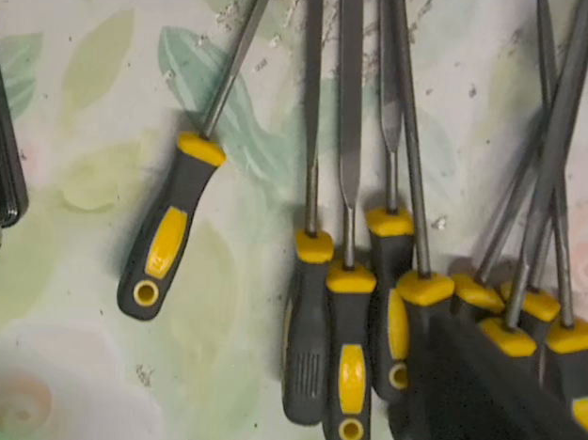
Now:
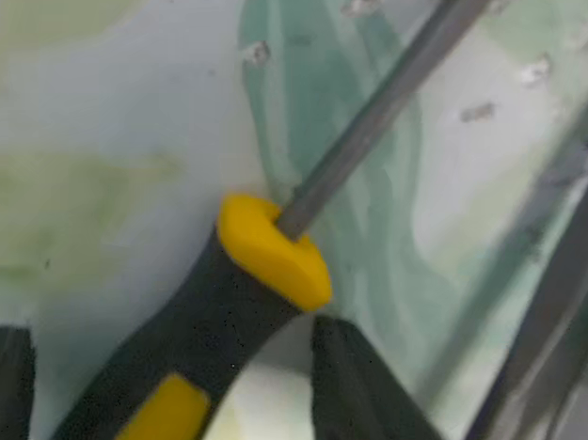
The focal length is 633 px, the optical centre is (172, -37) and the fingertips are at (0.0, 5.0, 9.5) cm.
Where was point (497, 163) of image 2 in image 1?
[277, 80]
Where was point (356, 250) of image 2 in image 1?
[238, 139]
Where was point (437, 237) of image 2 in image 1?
[268, 119]
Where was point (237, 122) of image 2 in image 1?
[172, 104]
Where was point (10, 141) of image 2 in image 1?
[86, 150]
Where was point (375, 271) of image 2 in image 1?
[249, 144]
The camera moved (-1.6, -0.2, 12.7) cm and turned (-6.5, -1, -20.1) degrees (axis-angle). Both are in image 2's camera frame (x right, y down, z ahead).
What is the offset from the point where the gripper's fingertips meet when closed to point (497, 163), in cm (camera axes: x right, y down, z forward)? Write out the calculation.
In image 1: (277, 80)
Lens distortion: small
With the camera's turn undone = (277, 80) rotated by (6.5, 1, 20.1) degrees = (253, 39)
Disparity in x = 253 - 497 = -244 px
Pixels from centre = 253 - 172 = 81 px
Depth = (focal length × move right - pixels from centre × move ahead) / disparity = (633 × (-1.6) - 81 × 12.7) / (-244) = (-1012.8 - 1028.7) / (-244) = -2041.5 / (-244) = 8.4 cm
Right of the camera = (x - centre x) × depth / focal length = (497 - 172) × 8.4 / 633 = 4.3 cm
Down from the camera = (y - centre y) × depth / focal length = (163 - (-37)) × 8.4 / 633 = 2.7 cm
From the fingertips = (right, down, depth) - fingertips = (4.3, 2.7, 8.4) - (0.0, 5.0, 9.5) = (4.3, -2.3, -1.1) cm
Between the fingers? no
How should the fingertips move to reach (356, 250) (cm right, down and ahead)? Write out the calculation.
In image 1: (238, 139)
Lens distortion: small
With the camera's turn undone = (238, 139) rotated by (6.5, 1, 20.1) degrees = (196, 79)
Disparity in y = 79 - 250 = -171 px
Pixels from centre = 79 - (-37) = 116 px
Depth = (focal length × move down - pixels from centre × move ahead) / disparity = (633 × (-0.2) - 116 × 12.7) / (-171) = (-126.6 - 1473.2) / (-171) = -1599.8 / (-171) = 9.4 cm
Right of the camera ≈ 2.7 cm
Down from the camera ≈ 4.0 cm
From the fingertips = (right, down, depth) - fingertips = (2.7, 4.0, 9.4) - (0.0, 5.0, 9.5) = (2.7, -1.0, -0.1) cm
Between the fingers? maybe
